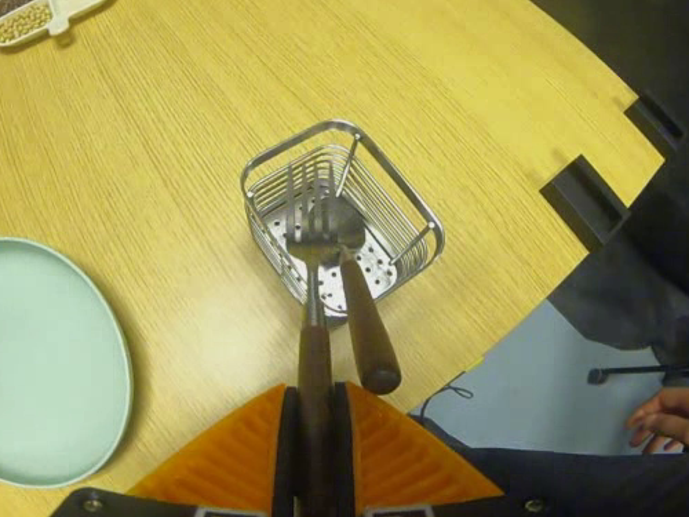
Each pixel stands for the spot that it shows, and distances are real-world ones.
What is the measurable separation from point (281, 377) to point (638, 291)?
1214mm

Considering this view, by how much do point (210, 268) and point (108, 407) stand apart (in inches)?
5.23

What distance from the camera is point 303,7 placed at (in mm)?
382

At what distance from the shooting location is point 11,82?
310 mm

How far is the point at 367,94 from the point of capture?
355 mm

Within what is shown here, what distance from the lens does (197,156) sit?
0.321 meters

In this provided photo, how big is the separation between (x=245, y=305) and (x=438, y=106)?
247mm

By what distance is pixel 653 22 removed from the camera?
54.5cm

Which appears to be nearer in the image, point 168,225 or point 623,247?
point 168,225

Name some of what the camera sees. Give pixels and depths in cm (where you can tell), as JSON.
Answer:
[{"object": "wire cutlery holder", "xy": [396, 184]}, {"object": "pale green plate", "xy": [19, 361], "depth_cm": 24.4}, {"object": "spoon", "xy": [371, 331]}, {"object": "wooden table", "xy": [256, 59], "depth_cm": 35.5}, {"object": "fork", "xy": [313, 248]}]

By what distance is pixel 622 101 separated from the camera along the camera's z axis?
0.394 metres

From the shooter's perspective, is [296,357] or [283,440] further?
[296,357]

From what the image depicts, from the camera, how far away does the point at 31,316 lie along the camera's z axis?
0.254m

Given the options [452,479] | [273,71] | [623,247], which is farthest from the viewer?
[623,247]

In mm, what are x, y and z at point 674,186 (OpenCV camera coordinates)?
(775, -159, 810)

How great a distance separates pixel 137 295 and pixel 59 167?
0.466ft

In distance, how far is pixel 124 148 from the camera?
0.313 metres

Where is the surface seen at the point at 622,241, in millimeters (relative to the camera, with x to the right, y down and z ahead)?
(791, -27, 1087)
